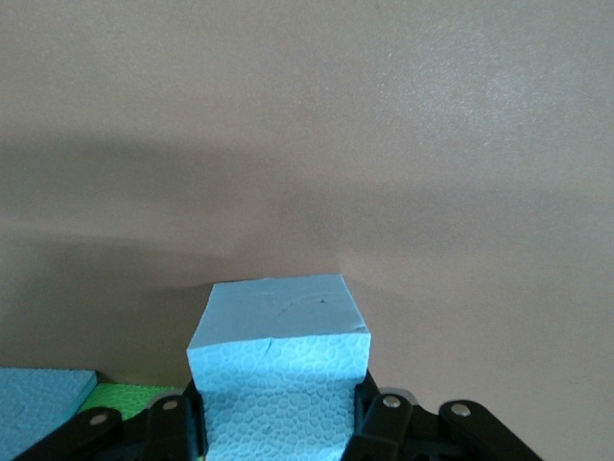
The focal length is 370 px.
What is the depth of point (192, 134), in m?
0.156
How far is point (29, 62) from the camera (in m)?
0.145
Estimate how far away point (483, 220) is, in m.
0.173
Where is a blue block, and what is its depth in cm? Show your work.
Pixel: (278, 350)
Edges: (191, 367), (366, 367)
Span in the image = 366 − 191 = 175 px
Physical span ≈ 5.7 cm
Distance from the camera = focal length × physical span / span in the image = 370 × 5.7 / 175 = 12.1 cm
